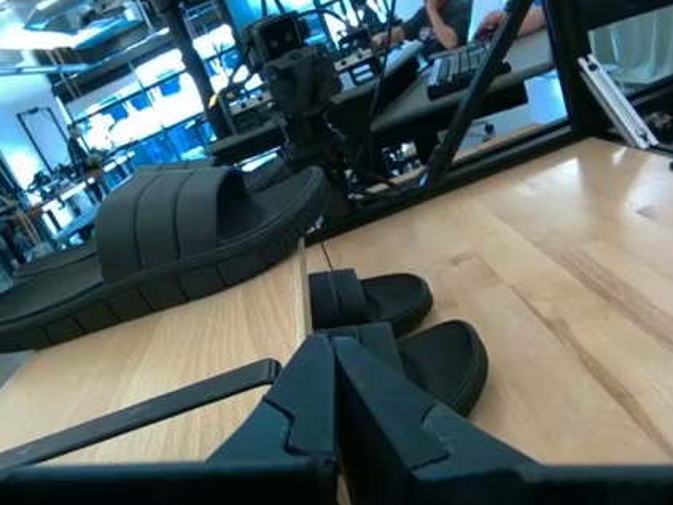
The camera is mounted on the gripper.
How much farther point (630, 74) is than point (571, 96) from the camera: 3040 mm.
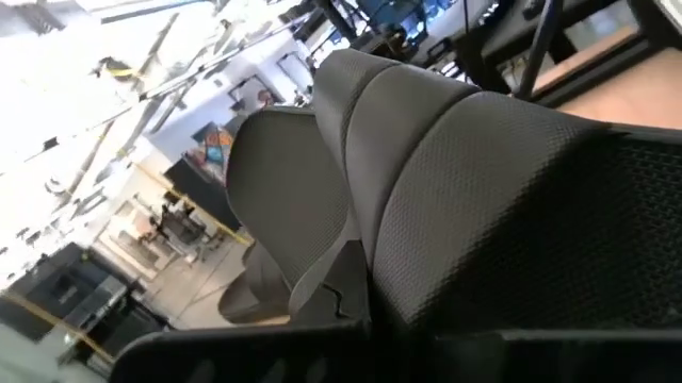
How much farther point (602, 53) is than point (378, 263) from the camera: 512 mm.
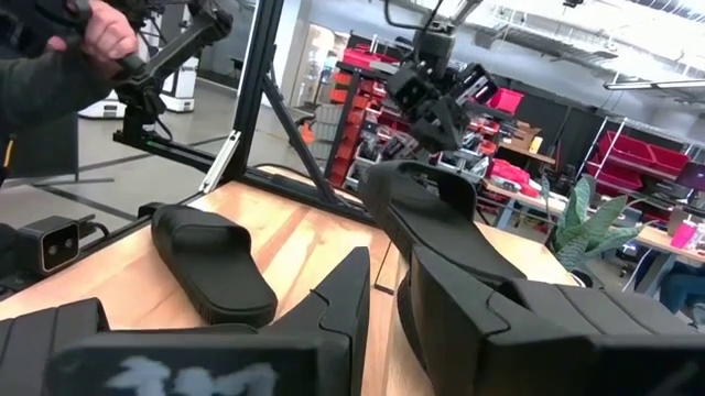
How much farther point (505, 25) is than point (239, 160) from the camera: 3579 mm.
